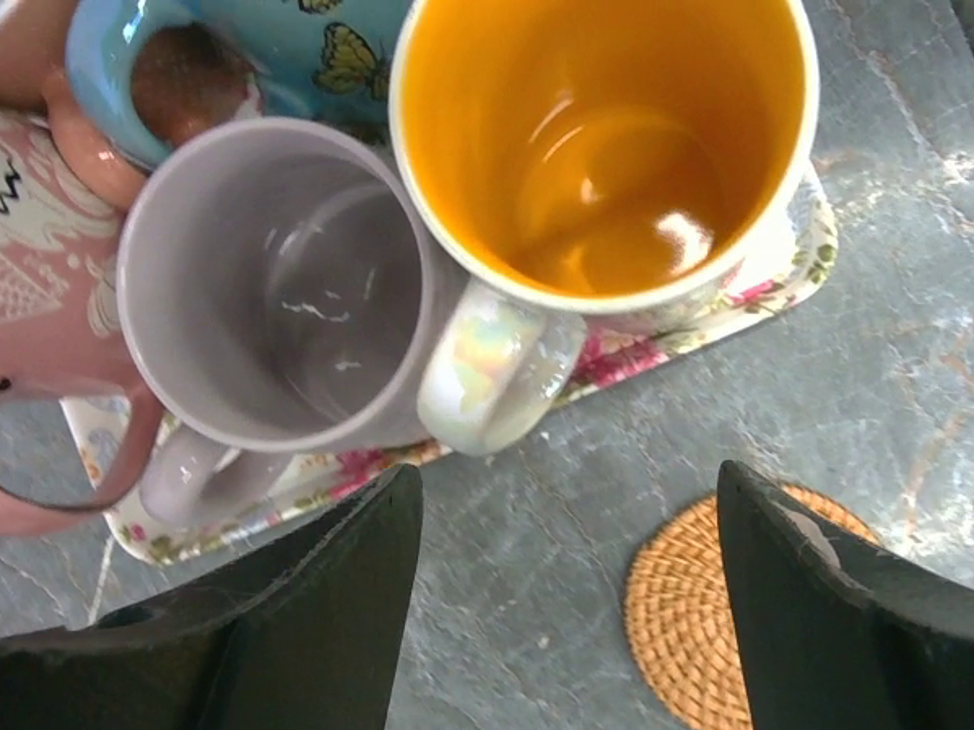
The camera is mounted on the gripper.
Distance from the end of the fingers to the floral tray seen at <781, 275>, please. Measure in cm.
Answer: 14.1cm.
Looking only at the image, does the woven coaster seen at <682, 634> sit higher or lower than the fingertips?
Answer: Lower.
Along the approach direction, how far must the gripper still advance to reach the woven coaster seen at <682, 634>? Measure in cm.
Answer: 1.5cm.
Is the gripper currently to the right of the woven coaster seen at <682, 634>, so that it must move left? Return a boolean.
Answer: False
